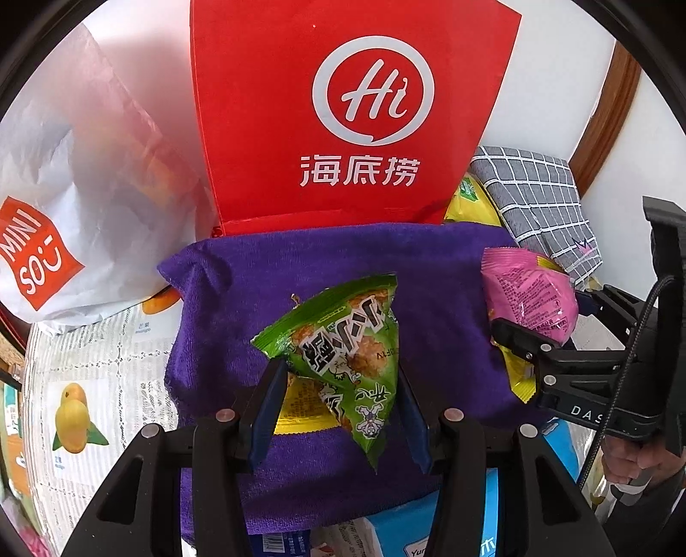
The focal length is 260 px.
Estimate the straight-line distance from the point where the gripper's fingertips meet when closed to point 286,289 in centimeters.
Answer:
10.2

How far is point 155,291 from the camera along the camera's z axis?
0.191m

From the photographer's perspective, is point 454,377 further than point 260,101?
Yes

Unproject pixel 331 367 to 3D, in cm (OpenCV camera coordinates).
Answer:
(-0.2, 2.8, 10.2)

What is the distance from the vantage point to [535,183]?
297 millimetres

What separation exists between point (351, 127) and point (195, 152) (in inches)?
6.73

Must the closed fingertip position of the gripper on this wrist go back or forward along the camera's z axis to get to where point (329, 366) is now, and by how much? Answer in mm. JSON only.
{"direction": "back", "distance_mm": 28}

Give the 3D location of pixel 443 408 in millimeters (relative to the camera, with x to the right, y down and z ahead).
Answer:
(34, 36, 76)

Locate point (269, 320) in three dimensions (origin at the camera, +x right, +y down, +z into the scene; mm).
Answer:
(-52, 18, 198)

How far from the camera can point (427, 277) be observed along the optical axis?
0.790ft

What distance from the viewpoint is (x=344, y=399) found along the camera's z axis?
99mm

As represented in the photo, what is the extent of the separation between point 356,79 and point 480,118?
113 millimetres

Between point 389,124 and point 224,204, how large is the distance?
0.438 feet

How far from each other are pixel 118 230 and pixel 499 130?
0.469 metres

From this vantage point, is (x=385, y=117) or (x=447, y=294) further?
(x=447, y=294)

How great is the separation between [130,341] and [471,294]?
31.7 centimetres

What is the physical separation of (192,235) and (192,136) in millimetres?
110

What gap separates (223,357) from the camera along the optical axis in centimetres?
16.5

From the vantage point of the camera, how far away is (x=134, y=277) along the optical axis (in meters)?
0.159

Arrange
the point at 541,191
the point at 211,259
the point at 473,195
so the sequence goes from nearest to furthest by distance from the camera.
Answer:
the point at 211,259, the point at 473,195, the point at 541,191

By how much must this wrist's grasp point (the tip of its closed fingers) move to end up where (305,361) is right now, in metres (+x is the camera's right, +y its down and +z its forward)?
(-0.013, -0.008, -0.023)

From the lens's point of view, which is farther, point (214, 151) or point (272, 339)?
point (214, 151)

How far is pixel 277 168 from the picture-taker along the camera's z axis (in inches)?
6.49

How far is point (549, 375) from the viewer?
3.85 inches

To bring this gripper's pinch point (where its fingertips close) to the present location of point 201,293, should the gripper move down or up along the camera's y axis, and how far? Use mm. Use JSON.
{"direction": "up", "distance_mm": 38}

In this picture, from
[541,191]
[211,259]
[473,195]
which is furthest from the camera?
[541,191]

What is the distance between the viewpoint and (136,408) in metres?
0.142
